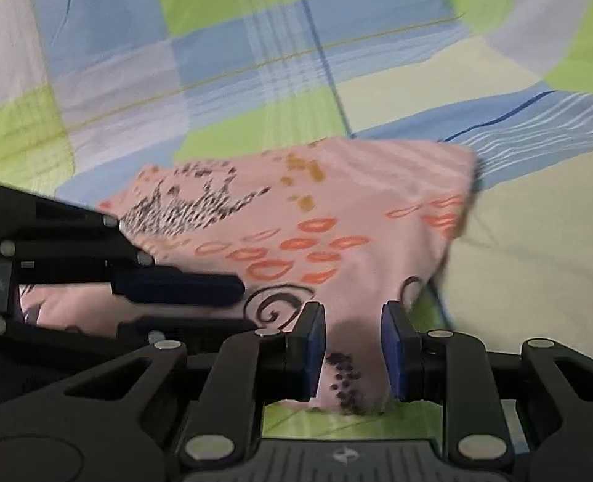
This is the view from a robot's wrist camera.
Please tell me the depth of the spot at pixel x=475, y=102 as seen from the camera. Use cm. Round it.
35 centimetres.
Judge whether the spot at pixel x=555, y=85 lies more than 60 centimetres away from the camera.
No.
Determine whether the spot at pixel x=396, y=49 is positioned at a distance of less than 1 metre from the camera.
Yes.
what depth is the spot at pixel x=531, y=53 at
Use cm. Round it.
38 centimetres.
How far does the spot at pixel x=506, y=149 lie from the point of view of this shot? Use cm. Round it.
28 centimetres.
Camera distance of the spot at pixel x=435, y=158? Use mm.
277 millimetres.
